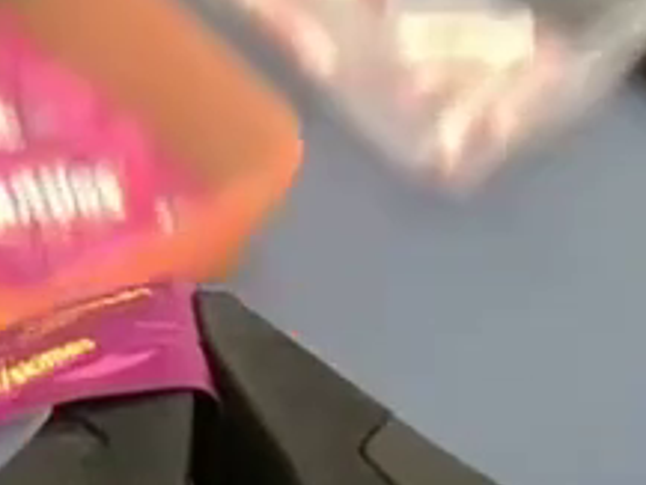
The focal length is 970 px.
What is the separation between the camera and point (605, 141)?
467 millimetres

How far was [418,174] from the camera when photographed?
0.420m

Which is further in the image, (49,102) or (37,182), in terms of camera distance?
(49,102)

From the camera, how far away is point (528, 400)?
0.370m

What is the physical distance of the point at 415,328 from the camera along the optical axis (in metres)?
0.374

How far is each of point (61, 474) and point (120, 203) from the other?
0.945 feet

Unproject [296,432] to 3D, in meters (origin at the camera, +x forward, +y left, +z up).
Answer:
(0.075, 0.002, -0.014)

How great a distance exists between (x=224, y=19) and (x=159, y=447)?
0.401 metres

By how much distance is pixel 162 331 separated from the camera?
91 millimetres

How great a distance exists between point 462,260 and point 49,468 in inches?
13.54

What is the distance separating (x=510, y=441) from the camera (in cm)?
35.7

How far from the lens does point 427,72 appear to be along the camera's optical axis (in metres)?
0.434

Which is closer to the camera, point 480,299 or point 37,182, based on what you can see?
point 37,182

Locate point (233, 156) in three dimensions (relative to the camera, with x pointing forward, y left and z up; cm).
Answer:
(34.6, 3.2, 3.1)

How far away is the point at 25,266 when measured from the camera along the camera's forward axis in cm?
32.3

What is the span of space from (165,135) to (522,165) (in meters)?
0.162

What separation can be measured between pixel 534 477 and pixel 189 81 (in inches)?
6.98

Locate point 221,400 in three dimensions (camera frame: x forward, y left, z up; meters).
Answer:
(0.088, 0.009, -0.014)

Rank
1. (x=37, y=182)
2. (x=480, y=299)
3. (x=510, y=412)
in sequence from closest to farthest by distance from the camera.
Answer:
1. (x=37, y=182)
2. (x=510, y=412)
3. (x=480, y=299)

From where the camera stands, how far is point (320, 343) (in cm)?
35.8

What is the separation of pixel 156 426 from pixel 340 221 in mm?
324

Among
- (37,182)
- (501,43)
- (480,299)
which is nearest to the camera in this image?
(37,182)

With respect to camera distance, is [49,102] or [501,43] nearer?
[49,102]
